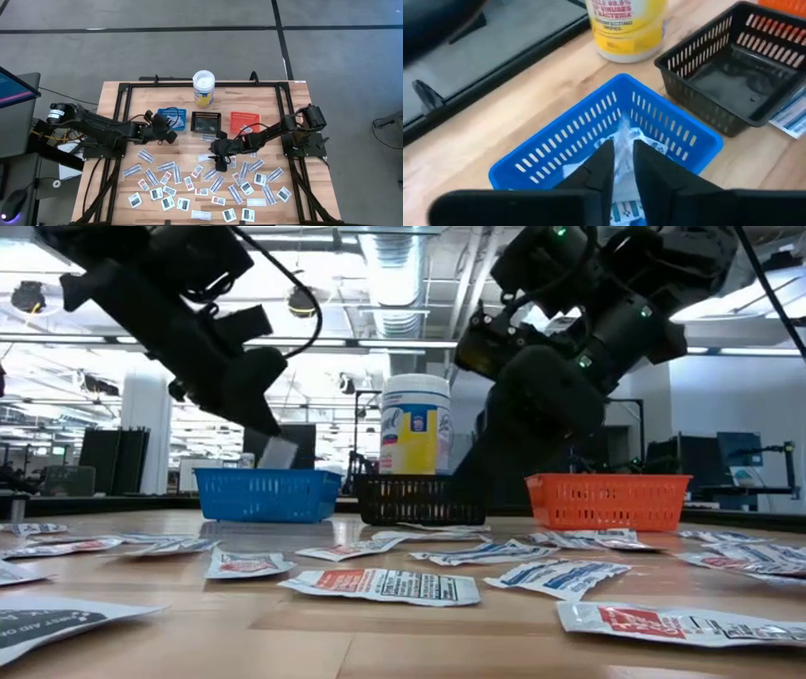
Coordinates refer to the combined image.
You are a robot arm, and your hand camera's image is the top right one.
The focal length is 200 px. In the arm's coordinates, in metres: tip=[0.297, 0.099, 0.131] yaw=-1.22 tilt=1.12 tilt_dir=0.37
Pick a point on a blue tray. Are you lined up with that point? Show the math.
Blue tray: at (554, 150)
Where the gripper would land if it went straight down: (623, 208)
Offset right in the picture ≈ -0.064 m
Offset up in the picture ≈ 0.052 m
Picture right, in the arm's axes = (cos(yaw), sin(yaw)) = (cos(-1.22), sin(-1.22)) = (0.344, -0.939)
Picture up, in the arm's axes = (-sin(yaw), cos(yaw)) = (0.939, 0.344)
Move = offset right · picture right + offset up · picture up = -0.064 · (0.344, -0.939) + 0.052 · (0.939, 0.344) = (0.027, 0.078) m
New position = tip + move = (0.297, 0.099) + (0.027, 0.078) = (0.324, 0.177) m
Distance to move = √(0.027² + 0.078²) = 0.083 m
Lined up (within 0.02 m)? 0.083 ≥ 0.02, so no
